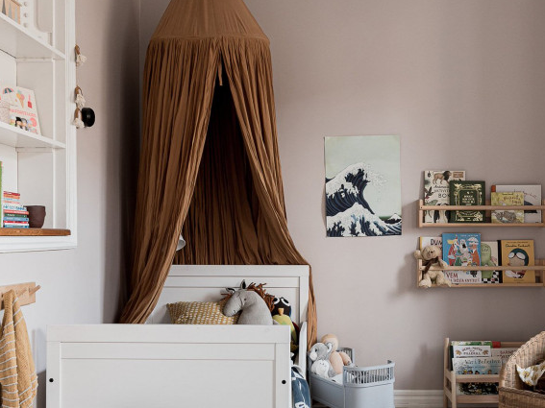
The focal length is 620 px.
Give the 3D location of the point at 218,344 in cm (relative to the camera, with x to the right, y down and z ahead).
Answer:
(-21, 55, 242)

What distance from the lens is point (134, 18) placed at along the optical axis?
393 cm

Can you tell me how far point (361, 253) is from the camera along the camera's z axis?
3.85m

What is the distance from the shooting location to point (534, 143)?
3.83 m

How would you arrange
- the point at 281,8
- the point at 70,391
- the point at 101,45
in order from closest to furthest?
the point at 70,391
the point at 101,45
the point at 281,8

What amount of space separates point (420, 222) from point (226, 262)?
1222 mm

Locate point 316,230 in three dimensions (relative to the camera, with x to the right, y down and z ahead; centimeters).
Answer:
(28, 17, 388)

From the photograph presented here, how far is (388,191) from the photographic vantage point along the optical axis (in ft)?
12.6

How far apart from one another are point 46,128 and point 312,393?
2.02m

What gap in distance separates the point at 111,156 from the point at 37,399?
1.38m

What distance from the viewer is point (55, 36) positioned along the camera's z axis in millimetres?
2842

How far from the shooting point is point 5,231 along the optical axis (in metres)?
2.29

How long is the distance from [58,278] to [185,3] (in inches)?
65.2

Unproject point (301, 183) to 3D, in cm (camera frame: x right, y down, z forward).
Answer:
(19, -12, 390)

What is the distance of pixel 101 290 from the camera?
10.6ft

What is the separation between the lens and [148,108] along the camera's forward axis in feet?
11.4

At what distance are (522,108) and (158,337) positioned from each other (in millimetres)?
2723

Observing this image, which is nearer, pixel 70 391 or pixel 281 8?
pixel 70 391

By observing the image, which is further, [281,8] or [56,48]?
[281,8]

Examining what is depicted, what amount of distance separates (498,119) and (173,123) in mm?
2017

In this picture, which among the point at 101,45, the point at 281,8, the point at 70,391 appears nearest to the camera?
the point at 70,391

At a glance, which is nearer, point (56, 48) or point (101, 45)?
point (56, 48)

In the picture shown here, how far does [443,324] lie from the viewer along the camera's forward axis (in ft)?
12.5
